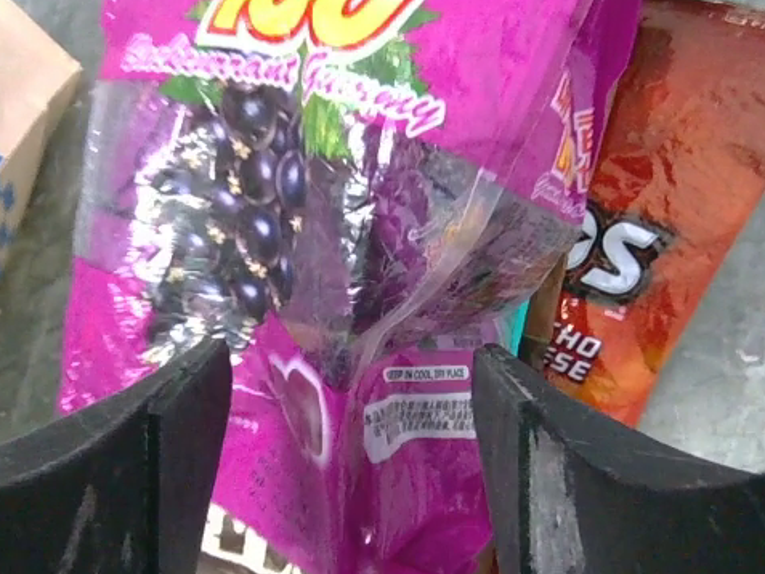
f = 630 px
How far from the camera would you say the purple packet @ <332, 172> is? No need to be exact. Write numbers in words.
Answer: Twelve centimetres
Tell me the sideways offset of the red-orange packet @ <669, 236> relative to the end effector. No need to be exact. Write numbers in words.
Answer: Right: ten centimetres
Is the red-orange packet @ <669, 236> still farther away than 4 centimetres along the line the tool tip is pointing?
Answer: Yes
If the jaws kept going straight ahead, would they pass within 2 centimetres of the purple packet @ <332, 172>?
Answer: No
